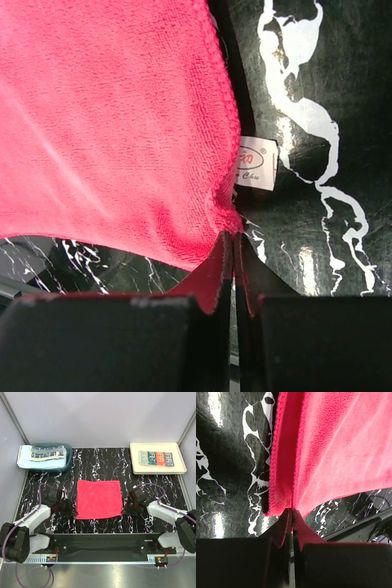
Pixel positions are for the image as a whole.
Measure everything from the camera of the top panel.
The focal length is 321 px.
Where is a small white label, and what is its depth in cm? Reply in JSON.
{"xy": [256, 163], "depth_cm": 14.1}
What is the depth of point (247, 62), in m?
0.120
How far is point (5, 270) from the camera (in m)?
0.387
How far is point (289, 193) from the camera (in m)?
0.142
